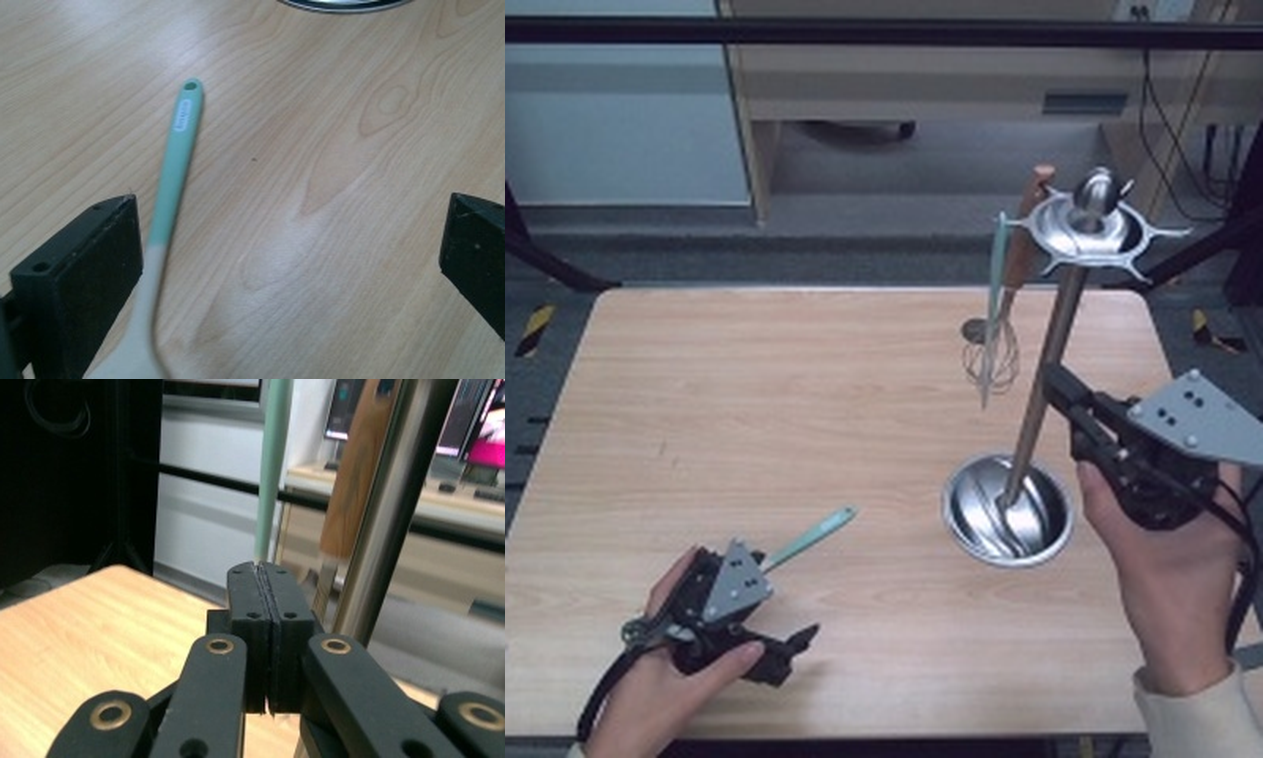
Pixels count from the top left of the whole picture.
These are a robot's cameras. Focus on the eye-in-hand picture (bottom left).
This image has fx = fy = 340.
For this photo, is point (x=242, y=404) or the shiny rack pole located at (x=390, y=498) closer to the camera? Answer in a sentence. Between point (x=242, y=404) and the shiny rack pole located at (x=390, y=498), the lens is nearest to the shiny rack pole located at (x=390, y=498).
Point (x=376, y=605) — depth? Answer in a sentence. The z-distance from the camera to point (x=376, y=605) is 16 cm.
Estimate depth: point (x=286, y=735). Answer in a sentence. In this image, the depth of point (x=286, y=735) is roughly 43 cm.
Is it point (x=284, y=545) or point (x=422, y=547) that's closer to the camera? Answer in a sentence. Weighing point (x=284, y=545) against point (x=422, y=547) for camera distance, the nearer is point (x=422, y=547).
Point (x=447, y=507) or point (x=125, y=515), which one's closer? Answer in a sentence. When point (x=125, y=515) and point (x=447, y=507) are compared by distance to the camera, the closer is point (x=447, y=507).
